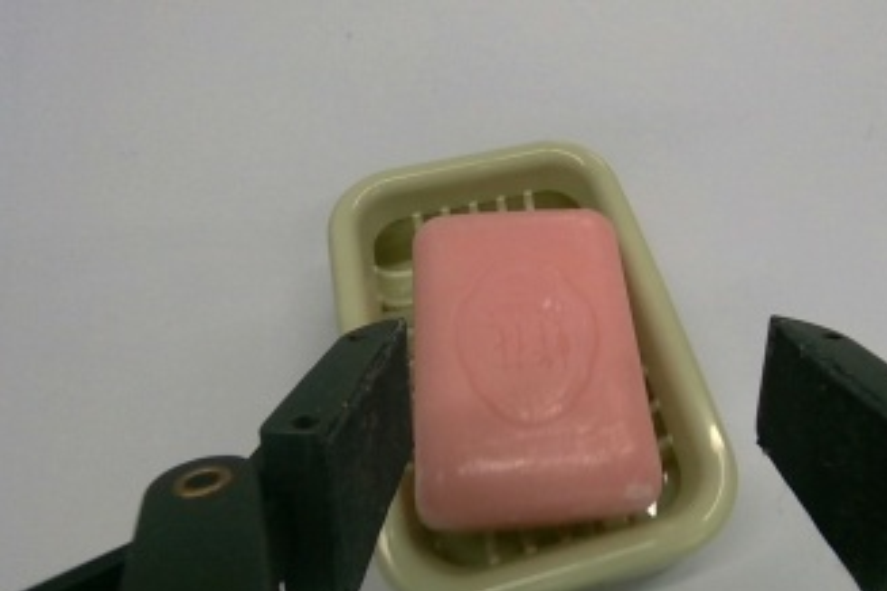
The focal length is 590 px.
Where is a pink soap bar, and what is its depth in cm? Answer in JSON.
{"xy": [535, 445], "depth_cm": 12.5}
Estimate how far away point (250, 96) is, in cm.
22.9
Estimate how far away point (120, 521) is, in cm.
15.9
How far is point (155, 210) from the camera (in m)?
0.20
